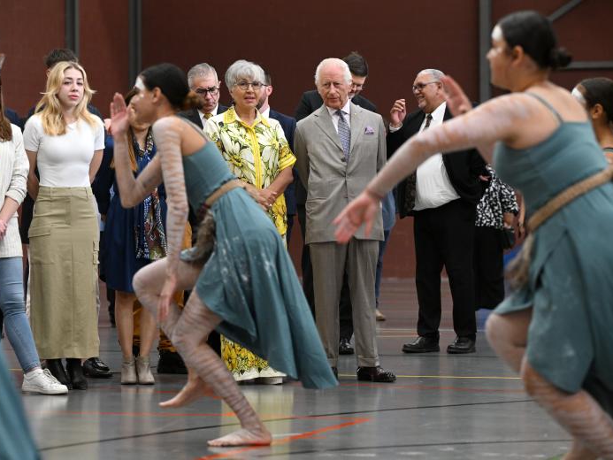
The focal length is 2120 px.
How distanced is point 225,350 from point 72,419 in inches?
78.8

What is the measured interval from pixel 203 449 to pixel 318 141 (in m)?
3.74

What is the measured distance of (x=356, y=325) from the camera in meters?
11.1

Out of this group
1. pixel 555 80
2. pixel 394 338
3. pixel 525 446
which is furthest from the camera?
pixel 555 80

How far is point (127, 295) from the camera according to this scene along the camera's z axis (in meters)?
11.3

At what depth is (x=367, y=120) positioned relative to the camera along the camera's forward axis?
1146 centimetres

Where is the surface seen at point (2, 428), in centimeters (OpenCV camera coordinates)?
(-56, 37, 393)

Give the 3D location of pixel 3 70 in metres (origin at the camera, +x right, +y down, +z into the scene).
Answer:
(-2.93, -1.55, 20.54)

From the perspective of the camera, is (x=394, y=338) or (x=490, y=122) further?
(x=394, y=338)

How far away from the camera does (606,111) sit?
26.6 ft

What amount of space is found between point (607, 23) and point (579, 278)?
18320mm

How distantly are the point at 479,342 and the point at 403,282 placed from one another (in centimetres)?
977

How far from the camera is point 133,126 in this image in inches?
441

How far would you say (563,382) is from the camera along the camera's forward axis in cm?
567

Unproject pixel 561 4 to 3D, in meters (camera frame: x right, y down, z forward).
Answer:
(2.86, -2.53, 23.79)

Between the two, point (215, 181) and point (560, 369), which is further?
point (215, 181)

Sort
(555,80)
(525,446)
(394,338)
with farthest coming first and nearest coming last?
(555,80) > (394,338) > (525,446)

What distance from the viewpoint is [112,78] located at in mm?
24101

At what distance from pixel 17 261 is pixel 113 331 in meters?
5.23

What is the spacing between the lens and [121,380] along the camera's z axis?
11.1m

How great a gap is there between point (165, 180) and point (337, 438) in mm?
1264

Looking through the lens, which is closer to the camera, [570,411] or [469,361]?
[570,411]

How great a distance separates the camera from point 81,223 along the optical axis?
1077 cm
